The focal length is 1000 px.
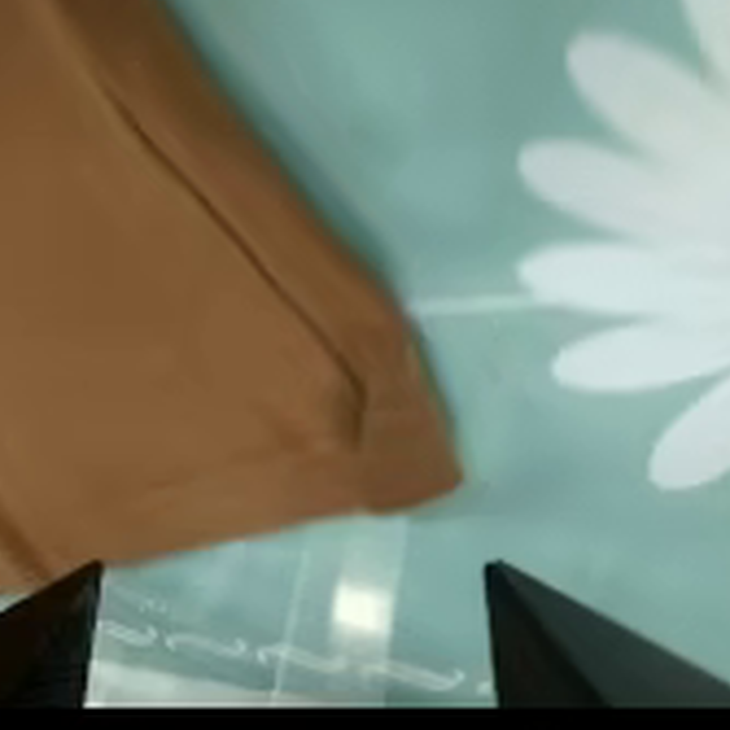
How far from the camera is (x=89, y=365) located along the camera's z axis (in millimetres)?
264

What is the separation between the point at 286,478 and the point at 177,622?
10.5 centimetres

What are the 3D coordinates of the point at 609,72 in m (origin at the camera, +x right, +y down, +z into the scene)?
(0.040, -0.049, 0.172)

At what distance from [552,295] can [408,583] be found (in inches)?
4.30

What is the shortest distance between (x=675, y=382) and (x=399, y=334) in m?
0.057

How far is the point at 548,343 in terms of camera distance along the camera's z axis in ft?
0.690

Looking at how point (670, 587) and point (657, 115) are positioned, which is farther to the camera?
point (670, 587)

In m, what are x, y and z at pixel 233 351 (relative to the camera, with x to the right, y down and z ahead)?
(-0.032, -0.003, 0.241)

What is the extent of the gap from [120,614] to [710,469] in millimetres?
220

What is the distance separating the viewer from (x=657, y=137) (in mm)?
175

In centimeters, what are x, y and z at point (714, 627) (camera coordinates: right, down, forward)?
(8.4, 6.3, 24.7)

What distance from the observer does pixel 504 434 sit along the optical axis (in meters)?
0.231

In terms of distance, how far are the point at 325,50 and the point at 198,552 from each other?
173mm

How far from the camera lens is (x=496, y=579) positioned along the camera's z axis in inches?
7.51

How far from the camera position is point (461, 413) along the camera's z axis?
0.760ft

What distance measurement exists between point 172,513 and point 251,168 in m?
0.126

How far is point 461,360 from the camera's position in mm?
222

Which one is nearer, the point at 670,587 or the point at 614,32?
the point at 614,32

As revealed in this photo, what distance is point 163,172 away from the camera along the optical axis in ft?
0.703

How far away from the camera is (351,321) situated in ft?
0.728
